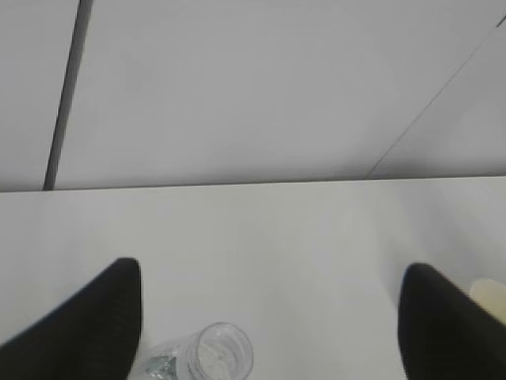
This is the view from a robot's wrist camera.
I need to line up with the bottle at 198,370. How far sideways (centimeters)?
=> Maybe 3.3 centimeters left.
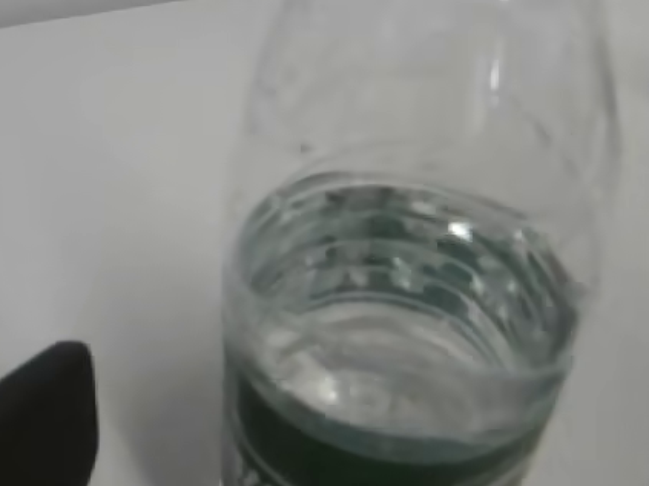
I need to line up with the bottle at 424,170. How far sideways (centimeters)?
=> Maybe 1.7 centimeters right.
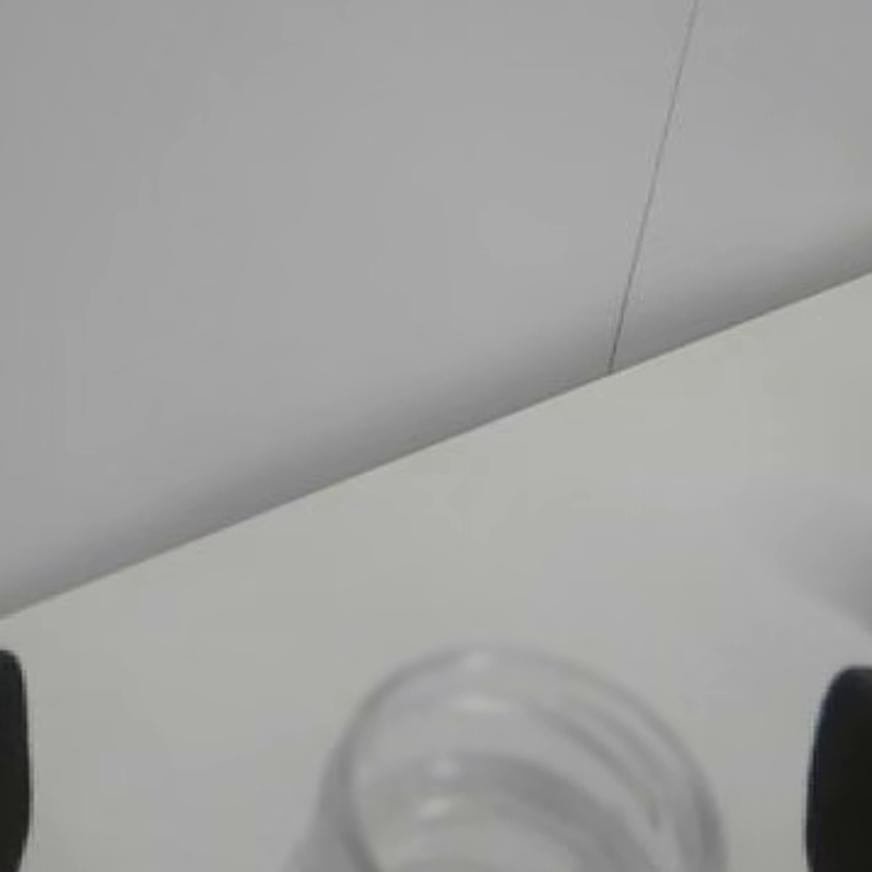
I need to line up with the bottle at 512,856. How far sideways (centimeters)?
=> Maybe 2.1 centimeters right.
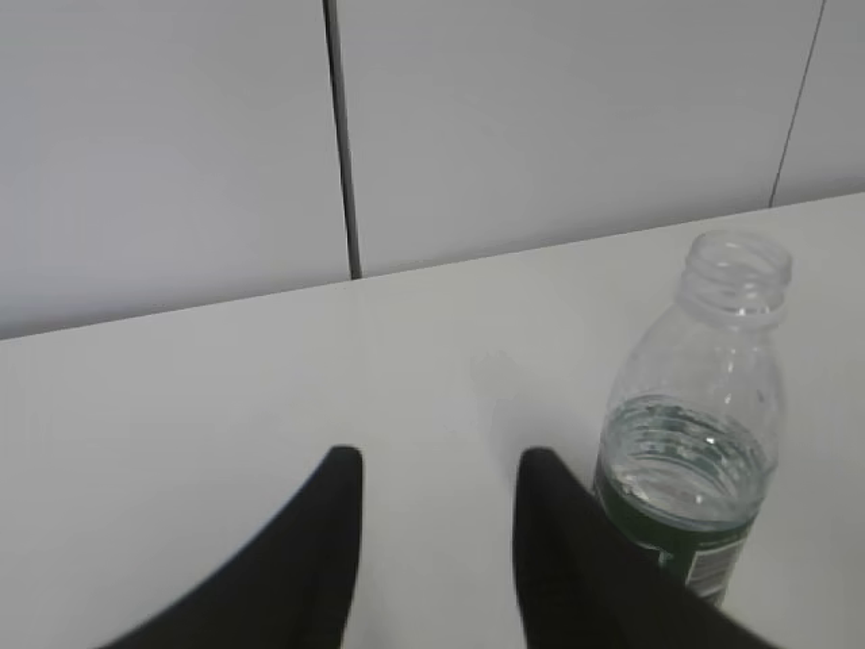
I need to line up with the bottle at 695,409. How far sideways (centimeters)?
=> Maybe 8.4 centimeters right.
